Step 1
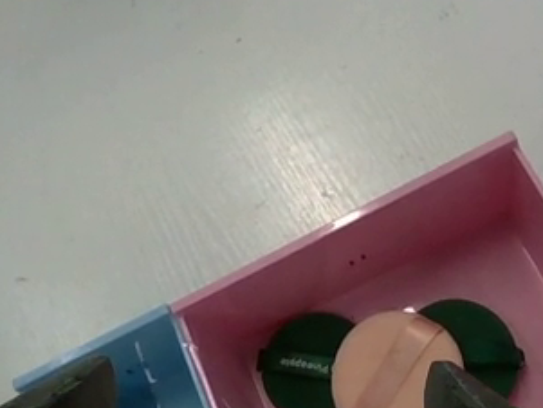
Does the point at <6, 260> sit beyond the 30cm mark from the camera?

yes

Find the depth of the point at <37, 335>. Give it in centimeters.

37.7cm

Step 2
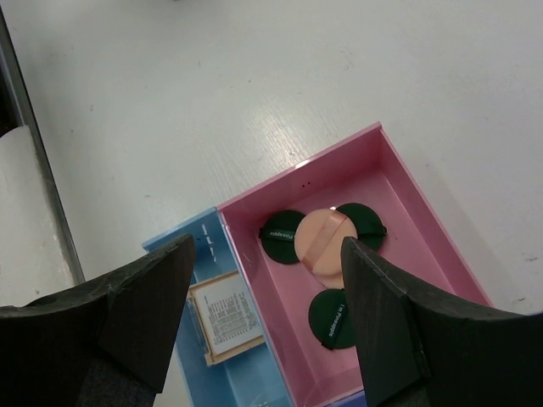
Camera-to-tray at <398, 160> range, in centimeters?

25.1cm

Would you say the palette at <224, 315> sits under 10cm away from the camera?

no

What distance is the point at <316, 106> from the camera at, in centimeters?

36.1cm

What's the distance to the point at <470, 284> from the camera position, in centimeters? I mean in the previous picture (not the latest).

32.0cm

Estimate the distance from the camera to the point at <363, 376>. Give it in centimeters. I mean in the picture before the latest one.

29.3cm

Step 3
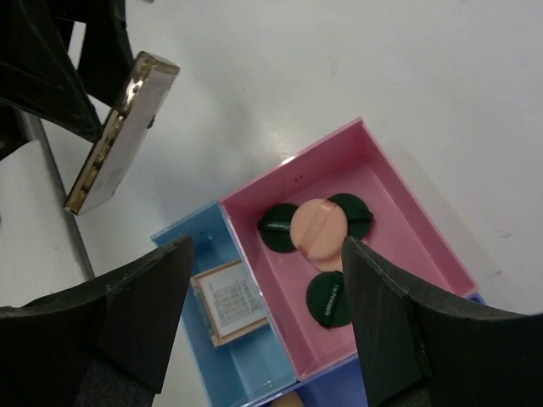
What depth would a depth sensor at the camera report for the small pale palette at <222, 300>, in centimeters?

31.8cm

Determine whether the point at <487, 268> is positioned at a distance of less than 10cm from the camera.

no

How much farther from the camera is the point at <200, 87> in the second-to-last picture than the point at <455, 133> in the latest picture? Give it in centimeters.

6.3cm

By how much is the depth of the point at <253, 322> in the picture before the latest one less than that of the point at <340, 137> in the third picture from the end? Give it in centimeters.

7.7cm

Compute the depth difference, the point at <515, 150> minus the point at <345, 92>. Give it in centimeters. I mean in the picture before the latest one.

-5.6cm

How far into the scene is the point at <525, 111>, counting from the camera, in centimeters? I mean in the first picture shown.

35.0cm

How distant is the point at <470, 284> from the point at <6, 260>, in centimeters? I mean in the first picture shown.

25.2cm

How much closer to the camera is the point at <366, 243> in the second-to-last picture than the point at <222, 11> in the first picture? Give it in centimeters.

13.3cm

